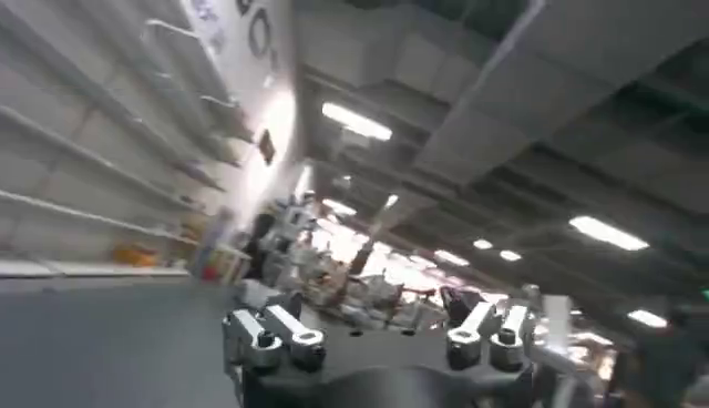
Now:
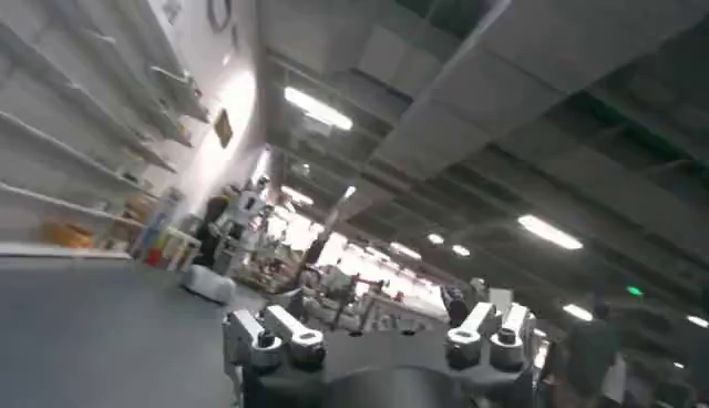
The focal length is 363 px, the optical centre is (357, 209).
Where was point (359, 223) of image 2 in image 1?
[402, 232]
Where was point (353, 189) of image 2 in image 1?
[395, 198]
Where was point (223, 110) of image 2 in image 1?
[265, 130]
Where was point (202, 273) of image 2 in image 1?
[253, 287]
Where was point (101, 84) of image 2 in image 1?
[159, 116]
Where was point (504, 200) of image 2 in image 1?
[554, 201]
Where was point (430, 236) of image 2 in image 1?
[476, 242]
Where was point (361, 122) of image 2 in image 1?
[399, 131]
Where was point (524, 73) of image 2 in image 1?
[567, 70]
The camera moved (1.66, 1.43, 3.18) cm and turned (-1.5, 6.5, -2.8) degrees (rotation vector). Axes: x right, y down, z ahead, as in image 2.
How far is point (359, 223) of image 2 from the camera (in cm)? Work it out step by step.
Same point in image 1: (402, 232)
Lens distortion: small
With the camera's turn undone = (402, 232) rotated by (1.5, -6.5, 2.8) degrees = (360, 223)
Disparity in x = 360 - 359 = 1 px, too small to triangulate
Depth by eye ≈ 883.2 cm
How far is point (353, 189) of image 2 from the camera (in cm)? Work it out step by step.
Same point in image 1: (395, 198)
Lens distortion: small
With the camera's turn undone = (395, 198) rotated by (1.5, -6.5, 2.8) degrees = (354, 189)
Disparity in x = 354 - 353 = 1 px, too small to triangulate
Depth by eye ≈ 909.5 cm
